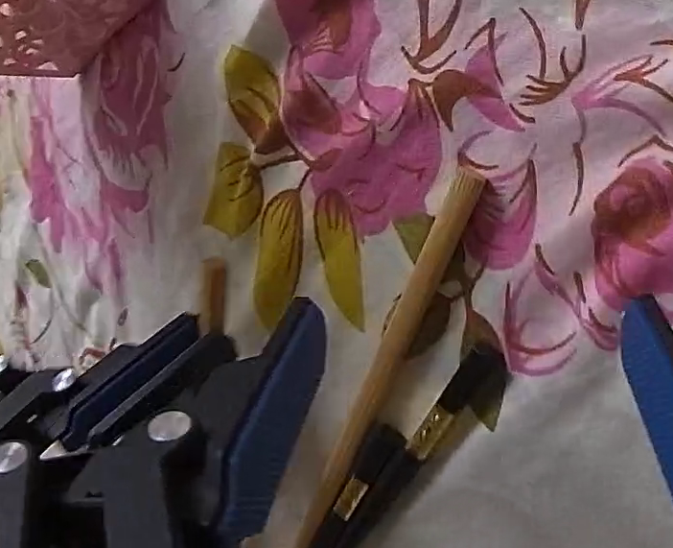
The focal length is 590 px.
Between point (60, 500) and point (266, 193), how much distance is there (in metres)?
0.122

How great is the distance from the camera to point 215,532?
0.248ft

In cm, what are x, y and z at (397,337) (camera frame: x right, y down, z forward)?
(1.7, 1.8, 16.5)

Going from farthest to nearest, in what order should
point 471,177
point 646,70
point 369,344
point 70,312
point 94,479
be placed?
point 70,312 > point 369,344 > point 471,177 > point 646,70 > point 94,479

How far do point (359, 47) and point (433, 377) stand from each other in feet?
0.308

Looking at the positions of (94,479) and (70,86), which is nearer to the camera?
(94,479)

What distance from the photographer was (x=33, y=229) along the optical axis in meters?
0.282

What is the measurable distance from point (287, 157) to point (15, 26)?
0.381 ft

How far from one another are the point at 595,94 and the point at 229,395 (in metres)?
0.101

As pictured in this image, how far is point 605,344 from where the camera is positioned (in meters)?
0.133

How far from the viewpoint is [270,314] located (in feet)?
0.630

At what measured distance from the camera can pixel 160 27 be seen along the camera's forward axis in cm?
20.0

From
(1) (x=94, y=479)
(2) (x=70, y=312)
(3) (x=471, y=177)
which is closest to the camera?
(1) (x=94, y=479)

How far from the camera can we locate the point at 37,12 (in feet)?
0.584

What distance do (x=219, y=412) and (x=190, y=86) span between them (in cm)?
13.5

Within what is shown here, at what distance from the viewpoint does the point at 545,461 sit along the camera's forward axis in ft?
0.489

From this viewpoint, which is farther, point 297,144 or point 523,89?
point 297,144

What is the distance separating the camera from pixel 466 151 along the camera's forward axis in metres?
0.144

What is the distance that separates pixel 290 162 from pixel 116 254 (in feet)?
0.341

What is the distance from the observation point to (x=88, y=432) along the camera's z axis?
0.509 ft

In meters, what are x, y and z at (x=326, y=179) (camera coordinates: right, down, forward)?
(-0.003, -0.027, 0.168)

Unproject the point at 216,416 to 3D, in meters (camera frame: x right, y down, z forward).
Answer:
(-0.020, 0.023, 0.094)
